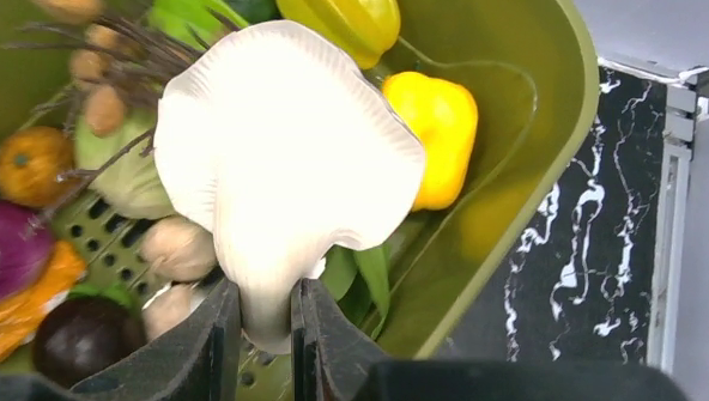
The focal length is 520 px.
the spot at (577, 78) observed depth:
28 cm.
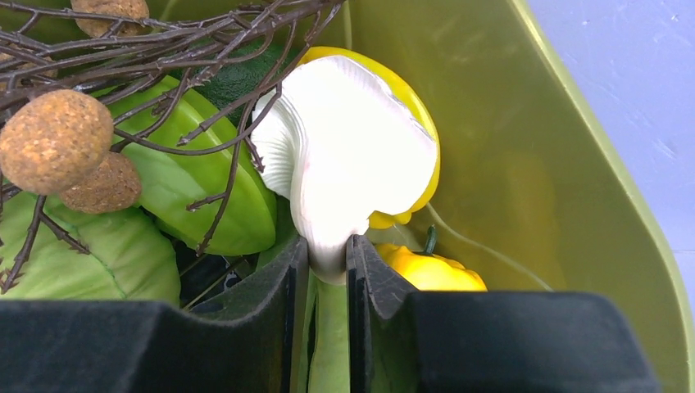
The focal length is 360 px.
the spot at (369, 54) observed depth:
18 cm.
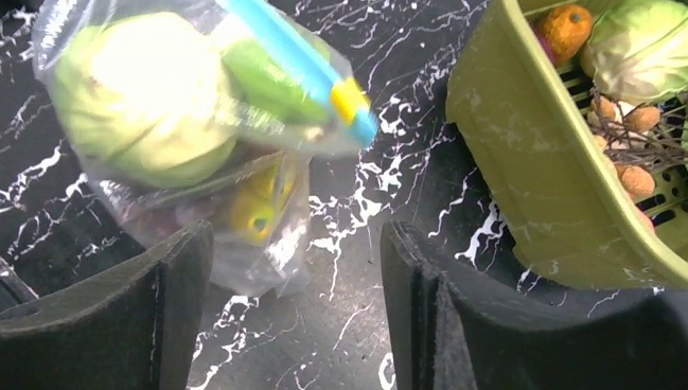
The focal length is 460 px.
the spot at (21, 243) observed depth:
36 cm.
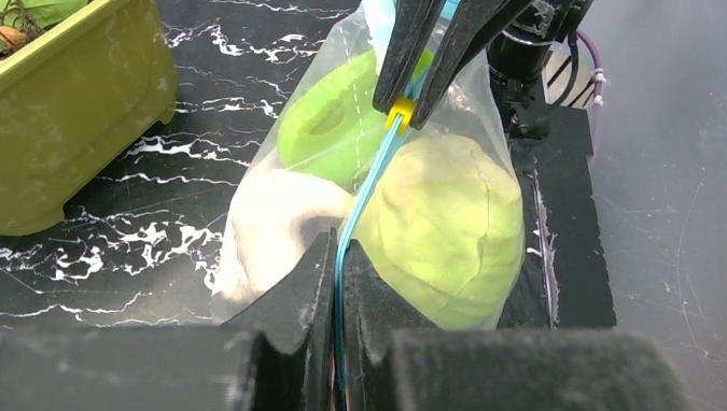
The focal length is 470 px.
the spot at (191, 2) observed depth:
58 cm.
